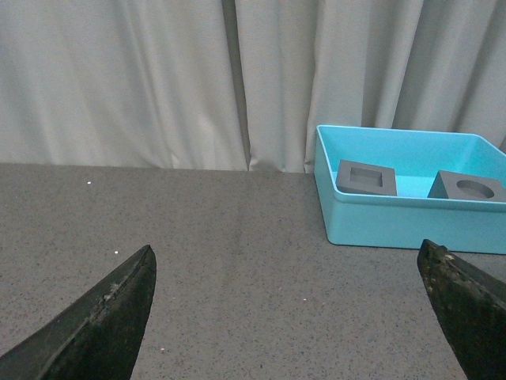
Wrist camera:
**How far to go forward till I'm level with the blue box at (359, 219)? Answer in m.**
0.292

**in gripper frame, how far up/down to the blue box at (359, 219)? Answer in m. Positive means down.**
0.188

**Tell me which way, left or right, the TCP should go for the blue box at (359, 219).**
right

